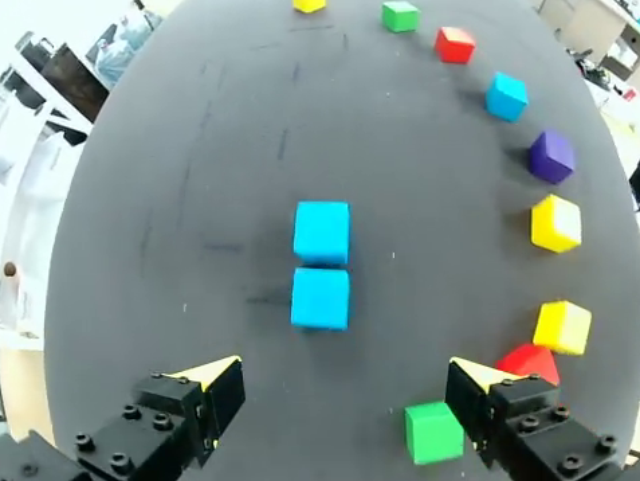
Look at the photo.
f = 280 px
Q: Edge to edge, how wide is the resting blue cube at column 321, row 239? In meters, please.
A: Looks like 0.03 meters.
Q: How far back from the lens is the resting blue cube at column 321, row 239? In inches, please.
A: The camera is 6 inches from the resting blue cube at column 321, row 239.
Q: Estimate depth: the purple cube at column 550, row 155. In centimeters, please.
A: The depth is 17 centimeters.
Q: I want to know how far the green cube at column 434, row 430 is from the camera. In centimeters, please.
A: The green cube at column 434, row 430 sits about 13 centimeters away.
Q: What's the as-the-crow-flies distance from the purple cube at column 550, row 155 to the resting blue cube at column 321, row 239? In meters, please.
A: roughly 0.19 meters
